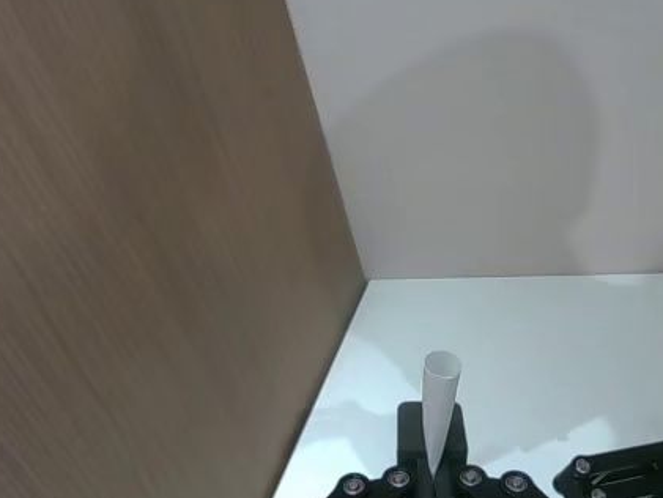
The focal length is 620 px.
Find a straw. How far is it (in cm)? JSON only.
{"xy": [444, 390], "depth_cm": 15.7}
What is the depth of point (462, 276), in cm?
72.0
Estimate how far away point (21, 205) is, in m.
0.296
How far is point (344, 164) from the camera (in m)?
0.656
